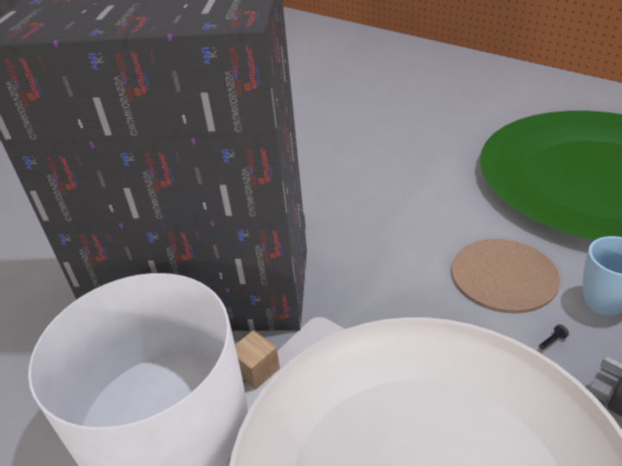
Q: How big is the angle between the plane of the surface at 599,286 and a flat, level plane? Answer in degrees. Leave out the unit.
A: 86
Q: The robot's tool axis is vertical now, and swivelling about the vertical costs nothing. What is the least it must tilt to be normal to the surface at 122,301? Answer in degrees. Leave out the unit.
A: 90
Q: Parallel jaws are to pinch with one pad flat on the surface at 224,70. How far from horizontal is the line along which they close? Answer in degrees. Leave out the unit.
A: 0
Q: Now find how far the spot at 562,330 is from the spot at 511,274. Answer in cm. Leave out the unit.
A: 8
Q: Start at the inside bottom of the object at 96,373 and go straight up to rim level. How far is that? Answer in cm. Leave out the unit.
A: 9
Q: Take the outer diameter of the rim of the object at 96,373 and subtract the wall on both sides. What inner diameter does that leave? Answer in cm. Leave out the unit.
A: 12
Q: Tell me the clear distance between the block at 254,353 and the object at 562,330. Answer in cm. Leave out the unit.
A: 21
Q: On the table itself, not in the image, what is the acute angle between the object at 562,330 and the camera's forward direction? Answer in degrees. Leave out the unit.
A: 58
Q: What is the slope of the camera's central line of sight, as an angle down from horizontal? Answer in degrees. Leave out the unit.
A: 39
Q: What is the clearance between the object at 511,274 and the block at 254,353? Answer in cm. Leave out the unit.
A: 18
